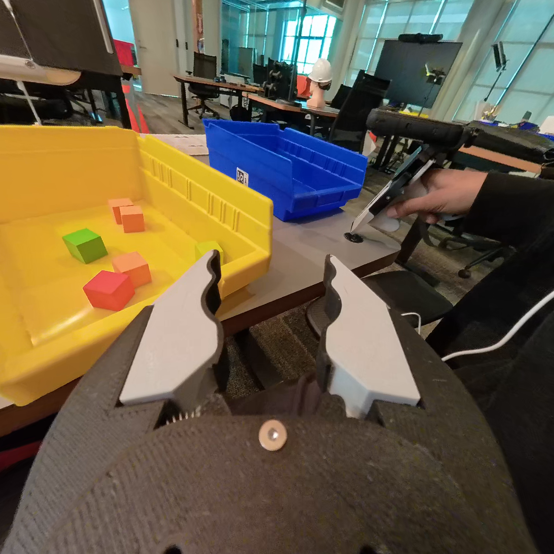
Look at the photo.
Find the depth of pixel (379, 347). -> approximately 7.5 cm
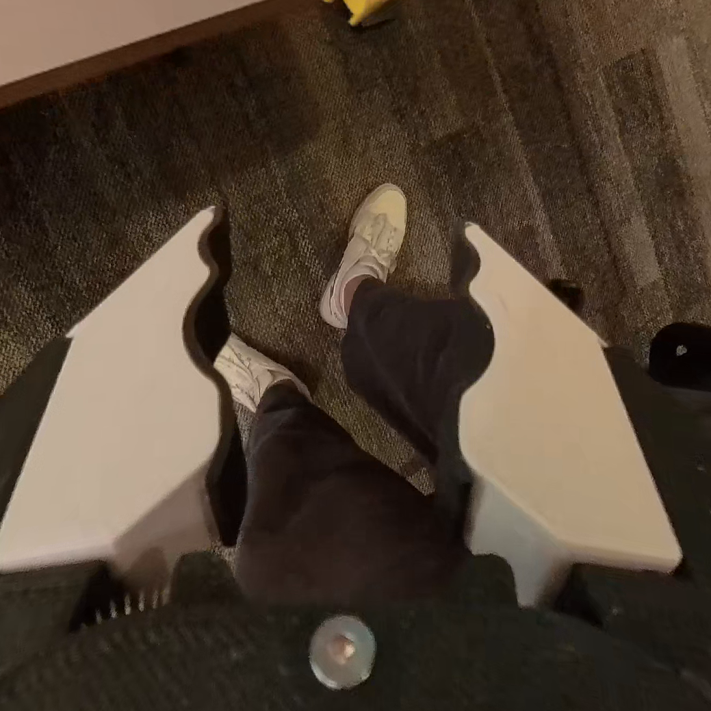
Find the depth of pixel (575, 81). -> approximately 111.4 cm
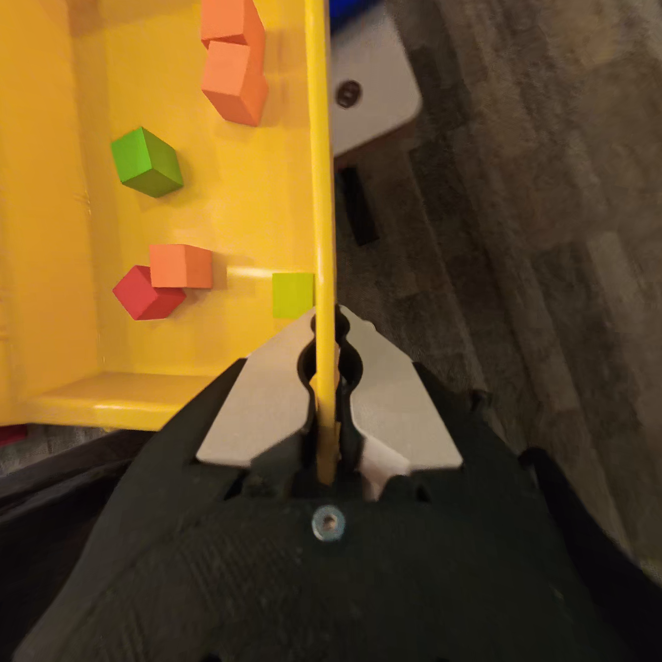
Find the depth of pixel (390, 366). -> approximately 9.2 cm
